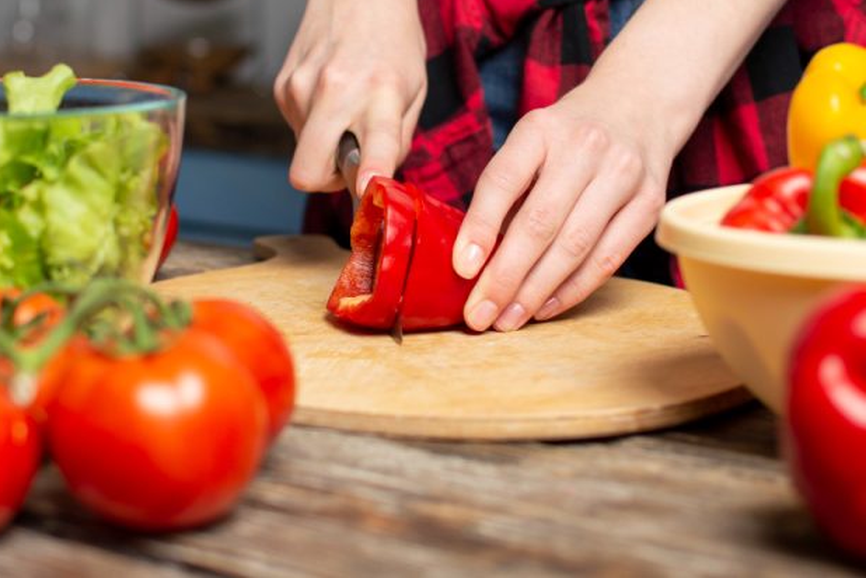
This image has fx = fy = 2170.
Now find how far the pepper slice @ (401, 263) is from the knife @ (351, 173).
89 millimeters.

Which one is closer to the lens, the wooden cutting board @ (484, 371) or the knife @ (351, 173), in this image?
The wooden cutting board.

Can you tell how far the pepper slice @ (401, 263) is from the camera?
1021 millimeters.

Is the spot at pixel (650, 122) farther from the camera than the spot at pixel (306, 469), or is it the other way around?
The spot at pixel (650, 122).

